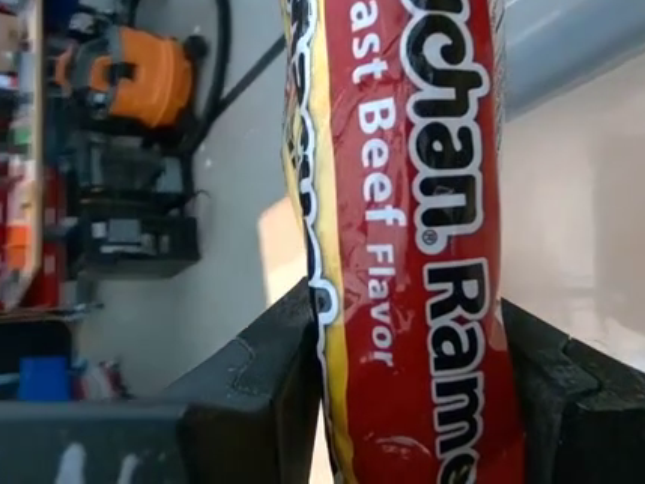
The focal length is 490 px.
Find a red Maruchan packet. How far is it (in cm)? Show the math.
Location: (405, 169)
Opposite edges: (303, 218), (499, 209)
Apparent size = sqrt((499 - 303)^2 + (218 - 209)^2) = 196 px
True size: about 2.8 cm
Distance = focal length * true size / apparent size = 490 * 2.8 / 196 = 7.0 cm
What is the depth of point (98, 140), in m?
2.39
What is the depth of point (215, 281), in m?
2.25
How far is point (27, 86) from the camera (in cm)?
237.2
